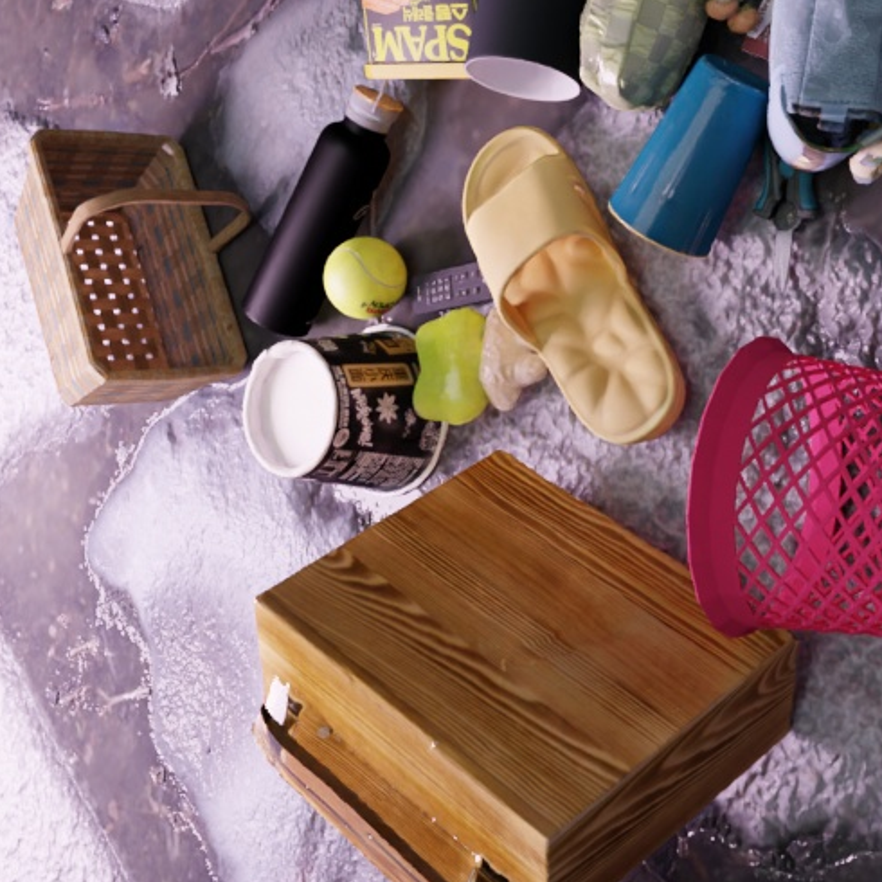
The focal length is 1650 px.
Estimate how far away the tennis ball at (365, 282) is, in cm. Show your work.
Edge pixels: (322, 277), (408, 277)
True size across the line of sight: about 6.8 cm
Size in pixels = 408 - 322 = 86 px
Depth = focal length * true size / size in pixels = 1650 * 6.8 / 86 = 130.5 cm
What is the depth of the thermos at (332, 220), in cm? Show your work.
Edge pixels: (384, 91), (271, 332)
True size across the line of sight: about 21.7 cm
Size in pixels = sqrt((384 - 271)^2 + (332 - 91)^2) = 266 px
Depth = focal length * true size / size in pixels = 1650 * 21.7 / 266 = 134.6 cm
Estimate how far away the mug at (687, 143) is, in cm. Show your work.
Edge pixels: (738, 66), (651, 243)
True size across the line of sight: about 13.3 cm
Size in pixels = sqrt((738 - 651)^2 + (243 - 66)^2) = 197 px
Depth = focal length * true size / size in pixels = 1650 * 13.3 / 197 = 111.4 cm
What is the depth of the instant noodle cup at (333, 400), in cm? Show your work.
Edge pixels: (244, 427), (449, 427)
True size across the line of sight: about 16.0 cm
Size in pixels = 449 - 244 = 205 px
Depth = focal length * true size / size in pixels = 1650 * 16.0 / 205 = 128.8 cm
